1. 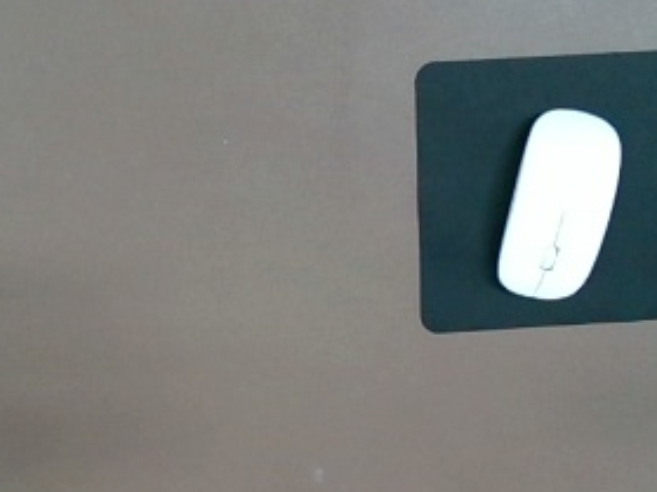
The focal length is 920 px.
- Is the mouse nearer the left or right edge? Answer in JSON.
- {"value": "right"}
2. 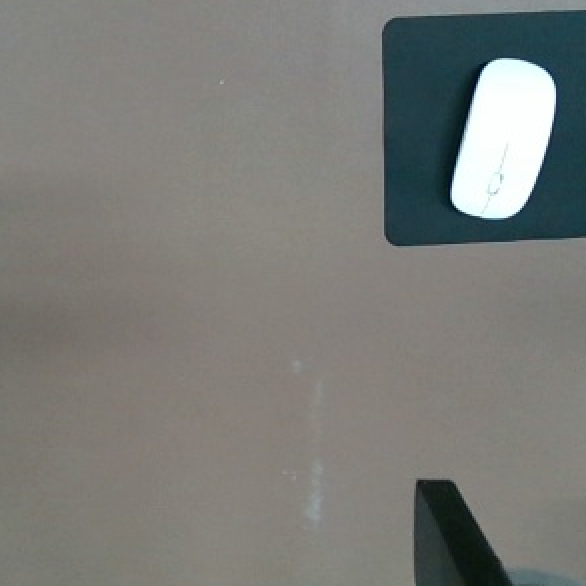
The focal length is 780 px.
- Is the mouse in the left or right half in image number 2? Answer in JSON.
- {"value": "right"}
